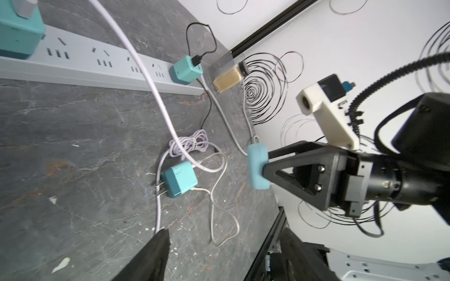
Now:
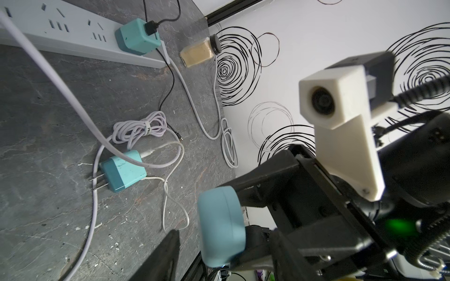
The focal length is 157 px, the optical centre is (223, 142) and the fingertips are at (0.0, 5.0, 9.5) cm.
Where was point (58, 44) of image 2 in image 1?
[135, 82]
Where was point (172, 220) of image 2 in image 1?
[219, 233]
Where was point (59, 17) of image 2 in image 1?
[136, 64]
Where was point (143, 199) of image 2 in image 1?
[194, 209]
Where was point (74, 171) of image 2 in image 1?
[144, 179]
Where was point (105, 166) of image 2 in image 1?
[166, 173]
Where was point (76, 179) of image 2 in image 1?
[145, 186]
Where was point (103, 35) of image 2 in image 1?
[162, 72]
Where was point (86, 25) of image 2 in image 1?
[151, 67]
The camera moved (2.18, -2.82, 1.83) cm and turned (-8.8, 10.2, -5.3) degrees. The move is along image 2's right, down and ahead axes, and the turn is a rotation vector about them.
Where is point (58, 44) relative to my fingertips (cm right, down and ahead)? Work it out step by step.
Same point in image 1: (135, 82)
Lens distortion: small
Corrected for the turn = (135, 82) rotated by (8.8, -10.2, 5.3) degrees = (92, 30)
Disparity in x = 92 - 58 = 34 px
Pixels from centre = 92 - 223 = -131 px
Depth = (focal length * move right - pixels from centre * move ahead) / disparity = (157 * 2.18 - (-131) * 1.83) / 34 = (342.26 - (-239.73)) / 34 = 581.99 / 34 = 17.1 cm
Right of the camera ≈ -18.0 cm
Down from the camera ≈ -10.0 cm
From the fingertips = (right, down, depth) - fingertips = (-18.0, -10.0, 17.1) - (0.0, 5.0, 9.5) = (-18.0, -15.0, 7.6) cm
Between the fingers? no
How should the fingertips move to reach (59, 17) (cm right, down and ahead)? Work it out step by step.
Same point in image 1: (136, 64)
Lens distortion: small
Corrected for the turn = (136, 64) rotated by (8.8, -10.2, 5.3) degrees = (93, 6)
Disparity in x = 93 - 59 = 34 px
Pixels from centre = 93 - 223 = -130 px
Depth = (focal length * move right - pixels from centre * move ahead) / disparity = (157 * 2.18 - (-130) * 1.83) / 34 = (342.26 - (-237.9)) / 34 = 580.16 / 34 = 17.1 cm
Right of the camera ≈ -17.8 cm
Down from the camera ≈ -12.7 cm
From the fingertips = (right, down, depth) - fingertips = (-17.8, -12.7, 17.1) - (0.0, 5.0, 9.5) = (-17.8, -17.7, 7.6) cm
Between the fingers? no
